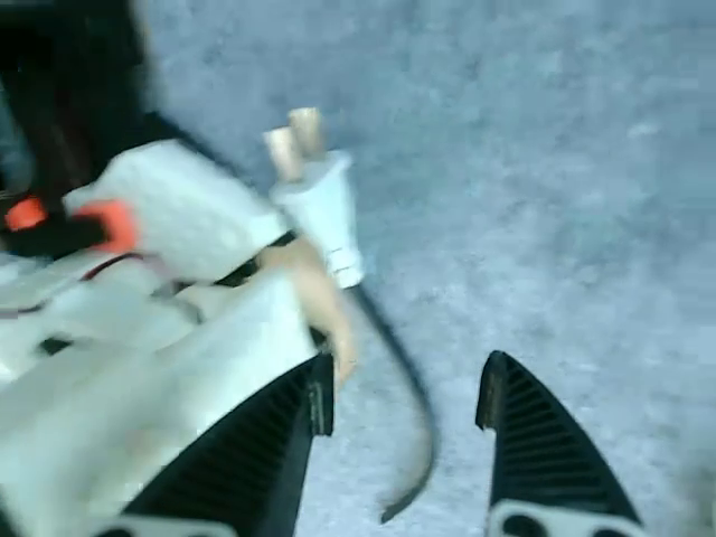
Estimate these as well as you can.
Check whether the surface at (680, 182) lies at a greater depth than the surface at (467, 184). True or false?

false

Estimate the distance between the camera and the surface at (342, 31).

13.1 cm

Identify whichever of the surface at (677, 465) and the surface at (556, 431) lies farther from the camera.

the surface at (677, 465)

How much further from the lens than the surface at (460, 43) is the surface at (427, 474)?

6.9 cm

